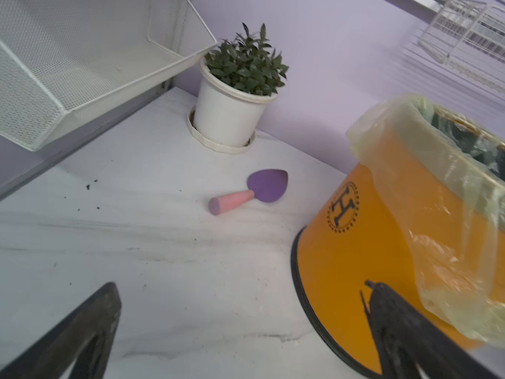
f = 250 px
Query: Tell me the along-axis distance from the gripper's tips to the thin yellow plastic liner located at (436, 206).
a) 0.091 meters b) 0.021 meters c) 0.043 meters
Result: a
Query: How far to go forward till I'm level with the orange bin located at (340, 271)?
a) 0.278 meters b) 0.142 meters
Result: b
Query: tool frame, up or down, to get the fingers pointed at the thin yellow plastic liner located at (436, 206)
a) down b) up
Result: a
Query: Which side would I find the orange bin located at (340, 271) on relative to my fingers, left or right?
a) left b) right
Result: b
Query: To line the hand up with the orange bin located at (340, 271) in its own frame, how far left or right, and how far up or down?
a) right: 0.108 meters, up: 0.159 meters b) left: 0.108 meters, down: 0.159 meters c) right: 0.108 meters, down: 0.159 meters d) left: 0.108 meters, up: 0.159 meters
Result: c
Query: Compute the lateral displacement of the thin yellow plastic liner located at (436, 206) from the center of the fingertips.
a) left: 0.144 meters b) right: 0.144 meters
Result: b
